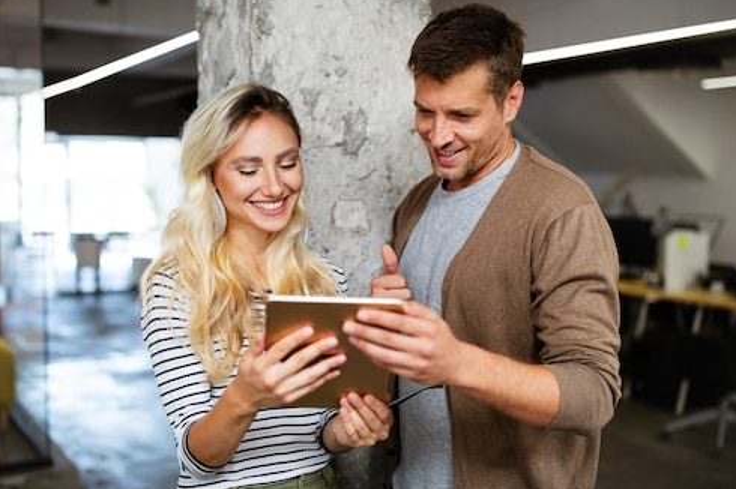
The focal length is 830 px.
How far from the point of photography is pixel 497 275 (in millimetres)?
1604

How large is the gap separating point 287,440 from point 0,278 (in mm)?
6034

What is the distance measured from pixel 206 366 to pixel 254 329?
14cm

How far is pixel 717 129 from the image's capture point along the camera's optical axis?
11114mm

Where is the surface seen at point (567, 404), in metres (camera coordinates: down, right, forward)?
(0.26, 0.32, 1.36)

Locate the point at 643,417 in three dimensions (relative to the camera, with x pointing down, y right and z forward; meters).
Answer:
(1.35, 2.14, 6.51)

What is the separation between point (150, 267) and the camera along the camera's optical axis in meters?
1.65

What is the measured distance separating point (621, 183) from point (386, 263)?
11190 mm

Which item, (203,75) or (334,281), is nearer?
(334,281)

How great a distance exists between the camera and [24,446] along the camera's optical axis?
5.38m

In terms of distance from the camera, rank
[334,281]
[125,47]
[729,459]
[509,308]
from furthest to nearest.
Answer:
[125,47], [729,459], [334,281], [509,308]

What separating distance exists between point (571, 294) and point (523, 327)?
0.17m

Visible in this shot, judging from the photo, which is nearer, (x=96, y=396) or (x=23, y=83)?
(x=23, y=83)

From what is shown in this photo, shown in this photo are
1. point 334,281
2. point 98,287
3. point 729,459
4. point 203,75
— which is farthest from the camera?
point 98,287

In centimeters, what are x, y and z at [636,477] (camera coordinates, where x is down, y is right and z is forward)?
(145, 167, 522)

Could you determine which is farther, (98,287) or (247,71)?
(98,287)

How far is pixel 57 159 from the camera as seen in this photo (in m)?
9.47

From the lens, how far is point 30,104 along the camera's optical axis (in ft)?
19.6

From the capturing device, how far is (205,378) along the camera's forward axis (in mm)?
1570

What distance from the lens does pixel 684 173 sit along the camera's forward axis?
38.3 feet

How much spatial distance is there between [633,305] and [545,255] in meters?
8.30

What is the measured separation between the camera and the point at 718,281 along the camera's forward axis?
24.3 feet

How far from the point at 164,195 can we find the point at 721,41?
32.3 feet
